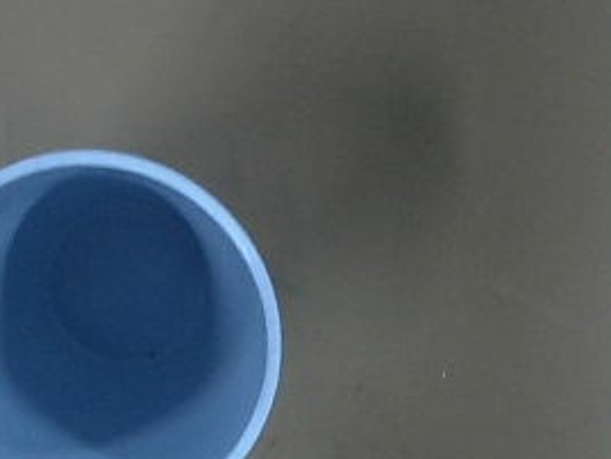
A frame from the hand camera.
The camera sees point (269, 453) at a depth of 32 centimeters.
Looking through the camera, point (378, 257) is about 32 centimeters away.
In the real scene, point (582, 71) and point (85, 187) are separated by 15 centimeters, point to point.
The scene depth at point (85, 187) is 30 centimeters.
